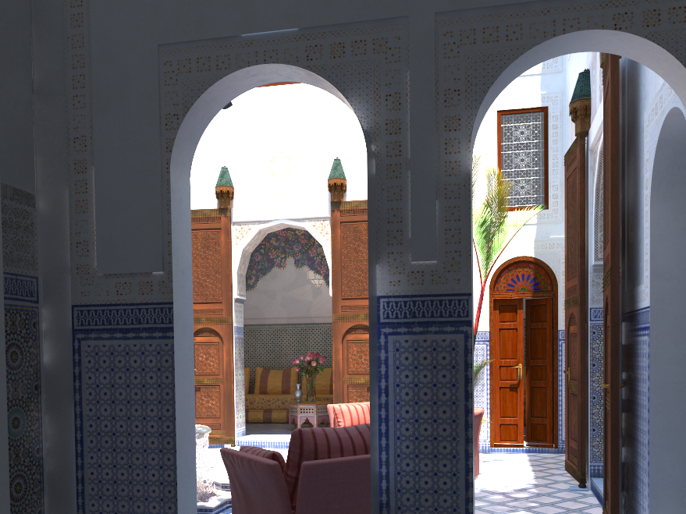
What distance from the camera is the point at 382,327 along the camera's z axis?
223 centimetres

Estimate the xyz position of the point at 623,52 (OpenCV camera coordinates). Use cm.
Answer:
(84, -60, 215)

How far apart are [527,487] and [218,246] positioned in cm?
407

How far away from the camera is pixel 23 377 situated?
239cm

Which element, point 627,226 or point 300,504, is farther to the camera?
point 627,226

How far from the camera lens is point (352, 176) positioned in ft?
23.5

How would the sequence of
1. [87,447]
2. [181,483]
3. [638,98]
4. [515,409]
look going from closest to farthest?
[181,483] → [87,447] → [638,98] → [515,409]

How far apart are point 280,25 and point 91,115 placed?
0.75 meters

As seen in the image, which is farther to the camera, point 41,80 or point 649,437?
point 649,437

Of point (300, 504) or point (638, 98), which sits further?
point (638, 98)

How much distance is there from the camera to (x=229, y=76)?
2.31m

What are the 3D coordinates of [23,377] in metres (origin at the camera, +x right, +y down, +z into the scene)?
(-1.13, 0.43, 2.40)

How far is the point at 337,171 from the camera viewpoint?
23.3 feet

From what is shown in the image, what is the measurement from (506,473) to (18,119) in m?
4.34

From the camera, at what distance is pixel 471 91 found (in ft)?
7.44

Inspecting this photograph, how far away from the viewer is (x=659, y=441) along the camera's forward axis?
2859mm

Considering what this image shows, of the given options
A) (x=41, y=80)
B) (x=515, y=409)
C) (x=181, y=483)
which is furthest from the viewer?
(x=515, y=409)

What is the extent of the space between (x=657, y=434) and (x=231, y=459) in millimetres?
1936

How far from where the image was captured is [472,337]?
6.75 feet

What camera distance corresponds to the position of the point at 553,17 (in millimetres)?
2243

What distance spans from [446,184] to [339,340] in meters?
4.79

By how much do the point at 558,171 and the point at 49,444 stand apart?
549cm

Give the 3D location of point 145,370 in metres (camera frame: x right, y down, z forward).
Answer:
(-0.70, 0.40, 2.40)
